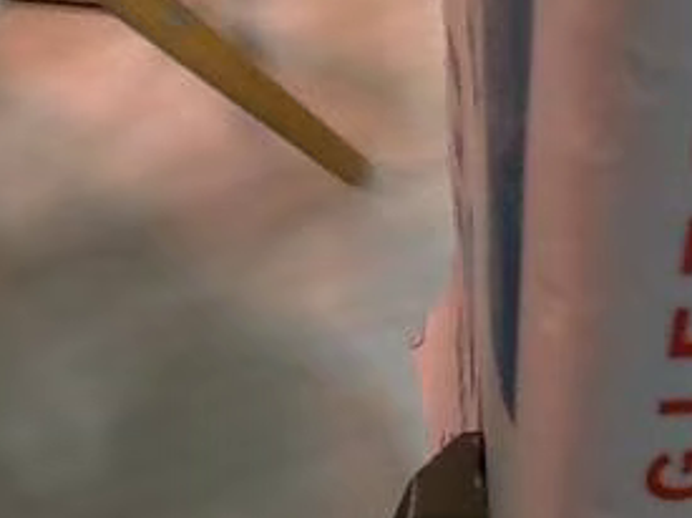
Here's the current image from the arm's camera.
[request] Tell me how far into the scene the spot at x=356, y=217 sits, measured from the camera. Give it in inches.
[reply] 25.6 inches or so.
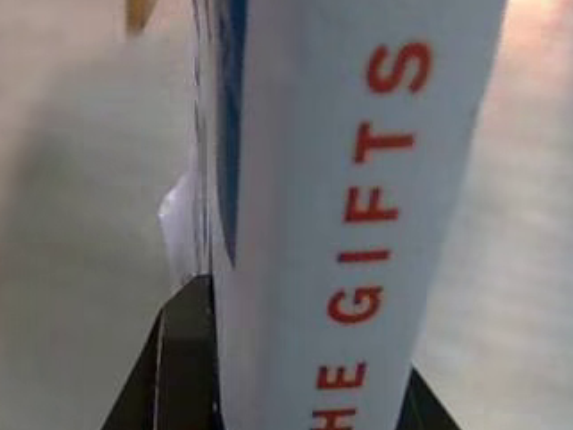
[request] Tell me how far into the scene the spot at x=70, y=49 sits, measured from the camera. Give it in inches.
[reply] 32.9 inches or so.
